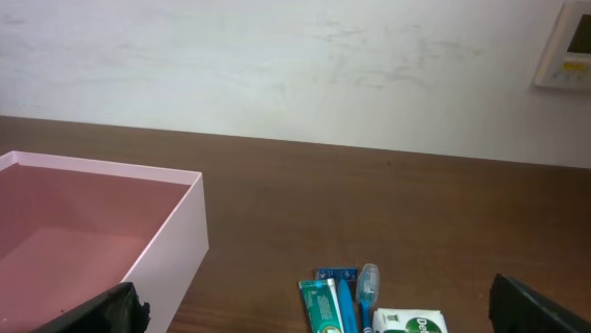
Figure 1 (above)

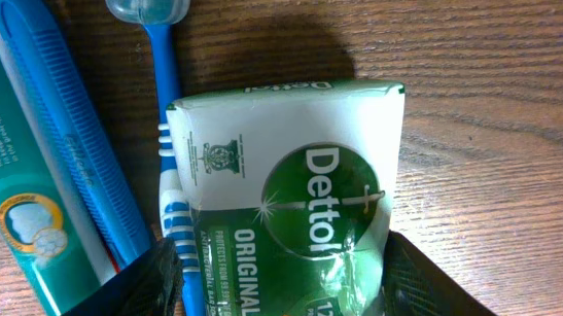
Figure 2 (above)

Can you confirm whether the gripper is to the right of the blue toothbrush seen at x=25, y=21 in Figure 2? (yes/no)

Yes

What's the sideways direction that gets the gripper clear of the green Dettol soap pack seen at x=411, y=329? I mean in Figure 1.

Left

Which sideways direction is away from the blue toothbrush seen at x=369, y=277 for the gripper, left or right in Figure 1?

Left

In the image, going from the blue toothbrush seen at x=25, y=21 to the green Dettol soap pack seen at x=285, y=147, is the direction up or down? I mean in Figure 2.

Down

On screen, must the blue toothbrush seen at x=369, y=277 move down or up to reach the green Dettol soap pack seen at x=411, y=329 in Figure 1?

Down

